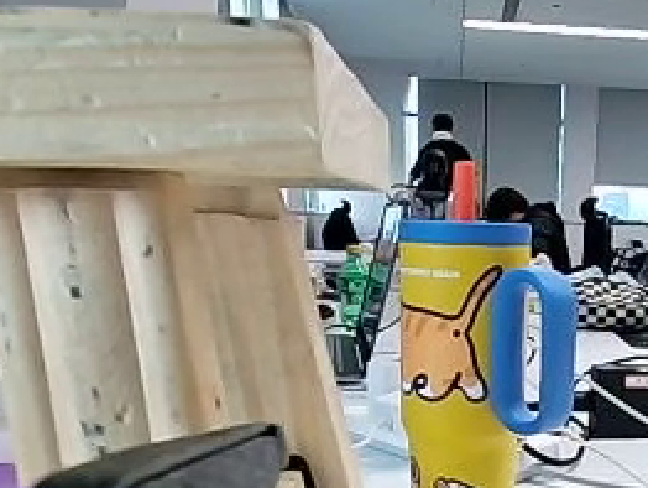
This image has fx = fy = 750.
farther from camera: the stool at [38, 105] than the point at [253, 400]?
no

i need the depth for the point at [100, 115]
14.4 cm

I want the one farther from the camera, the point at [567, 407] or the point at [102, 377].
the point at [567, 407]

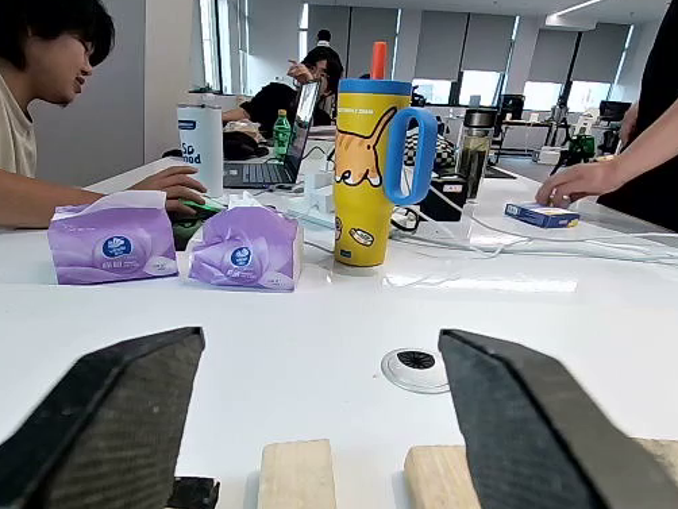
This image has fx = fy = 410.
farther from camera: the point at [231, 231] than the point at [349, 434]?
yes

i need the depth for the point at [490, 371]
7.3 cm

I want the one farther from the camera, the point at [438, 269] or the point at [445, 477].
the point at [438, 269]

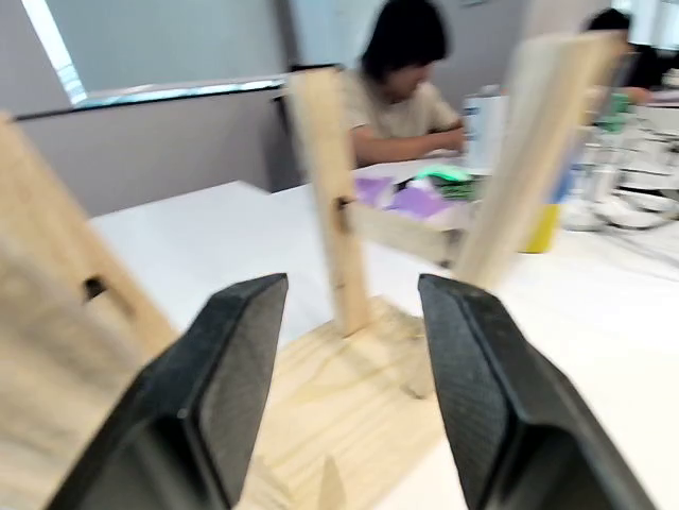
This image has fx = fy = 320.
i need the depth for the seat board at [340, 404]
25.8 cm

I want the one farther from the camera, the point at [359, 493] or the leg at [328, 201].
the leg at [328, 201]

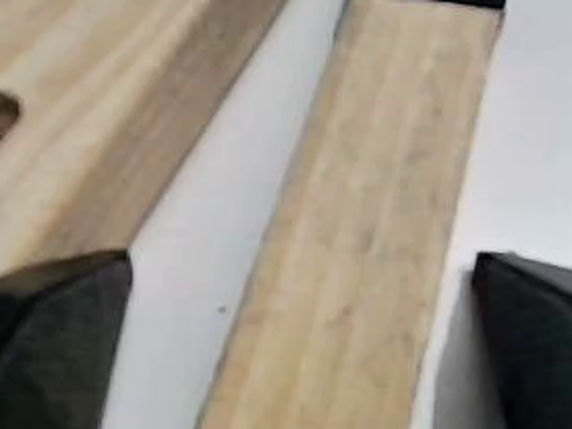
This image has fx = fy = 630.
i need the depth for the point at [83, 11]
10.3 cm

